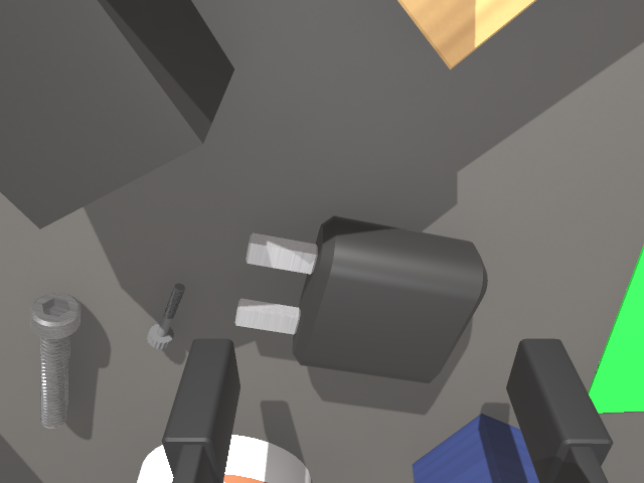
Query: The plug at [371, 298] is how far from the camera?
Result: around 11.7 cm
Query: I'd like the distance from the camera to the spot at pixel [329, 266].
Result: around 11.2 cm
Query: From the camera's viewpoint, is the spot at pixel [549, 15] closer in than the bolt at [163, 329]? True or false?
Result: true
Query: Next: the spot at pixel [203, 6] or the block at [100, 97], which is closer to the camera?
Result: the block at [100, 97]
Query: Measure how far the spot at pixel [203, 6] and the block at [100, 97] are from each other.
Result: around 3.6 cm
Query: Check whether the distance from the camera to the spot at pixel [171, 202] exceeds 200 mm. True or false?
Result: false
